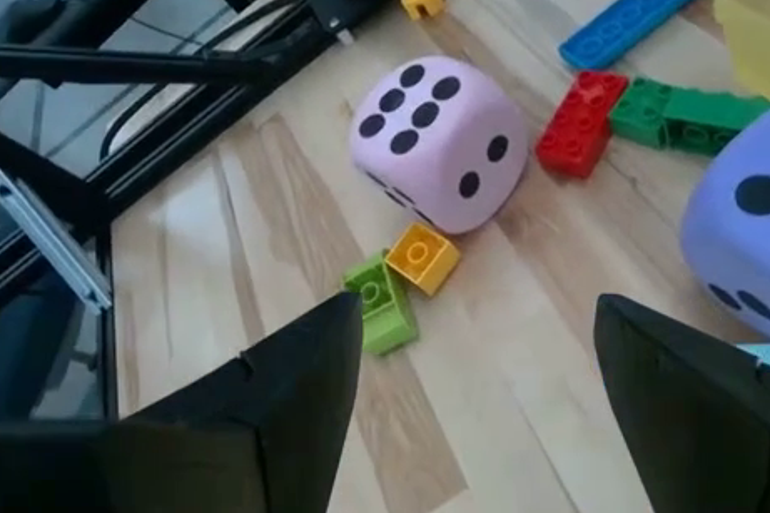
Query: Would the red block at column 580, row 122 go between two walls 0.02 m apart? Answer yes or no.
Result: No.
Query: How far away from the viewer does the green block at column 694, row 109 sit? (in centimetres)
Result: 28.1 cm.
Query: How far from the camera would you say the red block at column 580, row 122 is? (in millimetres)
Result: 321 mm.
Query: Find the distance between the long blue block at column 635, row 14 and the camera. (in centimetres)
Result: 35.6 cm.
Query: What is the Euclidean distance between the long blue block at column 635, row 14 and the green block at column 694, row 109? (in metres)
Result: 0.109 m.
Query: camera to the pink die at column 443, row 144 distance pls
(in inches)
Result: 11.3 in.
